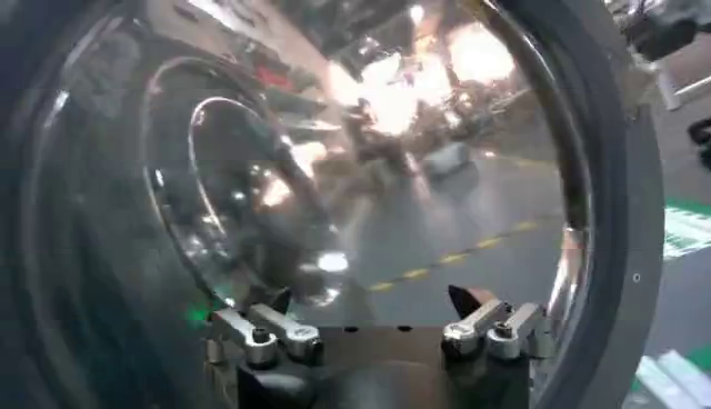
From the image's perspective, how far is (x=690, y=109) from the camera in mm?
2131

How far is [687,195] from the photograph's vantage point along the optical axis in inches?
48.65

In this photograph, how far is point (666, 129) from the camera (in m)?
2.00

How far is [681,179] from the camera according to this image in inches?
53.48

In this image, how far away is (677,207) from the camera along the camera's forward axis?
119.1cm
